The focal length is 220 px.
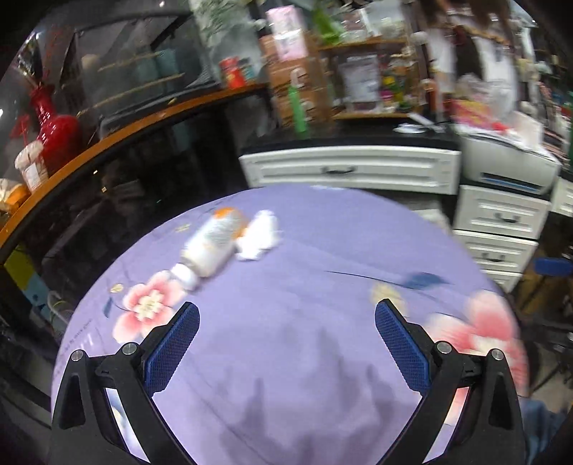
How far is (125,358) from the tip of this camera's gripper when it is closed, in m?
0.096

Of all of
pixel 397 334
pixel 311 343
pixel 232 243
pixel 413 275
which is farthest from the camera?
pixel 232 243

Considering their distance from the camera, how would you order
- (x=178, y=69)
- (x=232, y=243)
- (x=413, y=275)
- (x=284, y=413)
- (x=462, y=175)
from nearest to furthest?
(x=284, y=413)
(x=413, y=275)
(x=232, y=243)
(x=462, y=175)
(x=178, y=69)

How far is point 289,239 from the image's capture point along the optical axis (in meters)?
0.335

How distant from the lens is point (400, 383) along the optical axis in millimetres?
142

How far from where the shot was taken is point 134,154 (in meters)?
1.515

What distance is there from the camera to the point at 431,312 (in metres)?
0.184

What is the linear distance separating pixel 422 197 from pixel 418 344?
76.3 centimetres

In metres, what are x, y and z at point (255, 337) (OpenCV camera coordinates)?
(-0.035, 0.104, 0.218)

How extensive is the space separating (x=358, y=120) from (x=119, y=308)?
3.119 ft

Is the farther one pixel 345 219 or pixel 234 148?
pixel 234 148

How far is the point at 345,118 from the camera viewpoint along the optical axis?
752 mm

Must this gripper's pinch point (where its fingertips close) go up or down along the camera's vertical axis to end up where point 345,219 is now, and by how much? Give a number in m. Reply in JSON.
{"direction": "up", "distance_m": 0.069}

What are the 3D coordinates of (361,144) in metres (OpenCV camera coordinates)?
(0.227, -0.297, 0.605)

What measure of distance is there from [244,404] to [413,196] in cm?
79.3

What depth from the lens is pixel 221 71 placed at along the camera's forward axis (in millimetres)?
727

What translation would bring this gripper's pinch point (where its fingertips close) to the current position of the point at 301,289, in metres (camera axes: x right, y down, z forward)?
(0.016, 0.024, 0.126)

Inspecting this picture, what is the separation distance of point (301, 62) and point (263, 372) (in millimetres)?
1001

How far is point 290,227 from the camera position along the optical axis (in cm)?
35.6

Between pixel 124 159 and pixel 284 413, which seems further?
pixel 124 159

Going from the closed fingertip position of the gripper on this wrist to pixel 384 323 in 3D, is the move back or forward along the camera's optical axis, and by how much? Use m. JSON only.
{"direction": "back", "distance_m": 0.036}

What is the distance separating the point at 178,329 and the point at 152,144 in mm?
1949

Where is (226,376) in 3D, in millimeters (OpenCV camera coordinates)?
(-62, 139, 187)

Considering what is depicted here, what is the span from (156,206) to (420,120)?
1622 mm

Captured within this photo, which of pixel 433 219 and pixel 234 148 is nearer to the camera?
pixel 433 219

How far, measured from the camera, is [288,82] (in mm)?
764

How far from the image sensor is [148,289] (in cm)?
32.1
